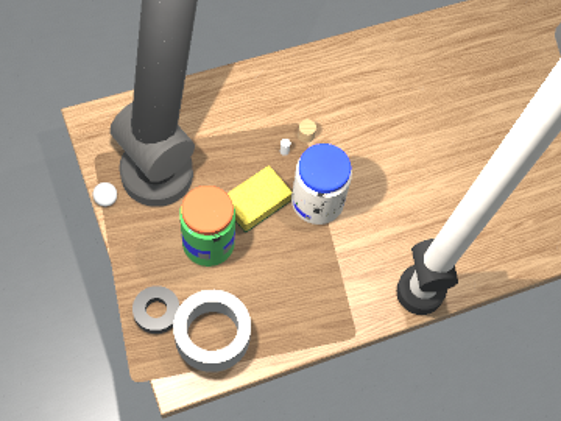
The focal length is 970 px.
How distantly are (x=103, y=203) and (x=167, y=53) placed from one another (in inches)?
14.12

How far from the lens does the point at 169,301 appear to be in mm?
1466

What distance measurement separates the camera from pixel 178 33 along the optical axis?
1219mm

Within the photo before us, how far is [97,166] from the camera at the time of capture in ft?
5.167

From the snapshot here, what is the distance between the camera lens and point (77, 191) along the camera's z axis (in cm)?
240.5

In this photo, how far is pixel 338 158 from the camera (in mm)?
1463

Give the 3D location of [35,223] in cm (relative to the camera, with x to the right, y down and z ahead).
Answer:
(-58.6, 3.3, 236.3)

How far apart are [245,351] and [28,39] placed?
1.433m

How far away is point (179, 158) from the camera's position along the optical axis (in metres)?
1.462

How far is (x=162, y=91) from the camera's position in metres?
1.312

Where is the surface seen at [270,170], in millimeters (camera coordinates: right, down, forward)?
(-16, -63, 1550)

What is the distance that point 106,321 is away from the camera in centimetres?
227.0

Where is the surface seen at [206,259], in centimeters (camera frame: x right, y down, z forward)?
(-11.2, 7.5, 148.2)

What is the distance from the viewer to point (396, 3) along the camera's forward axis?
8.850ft
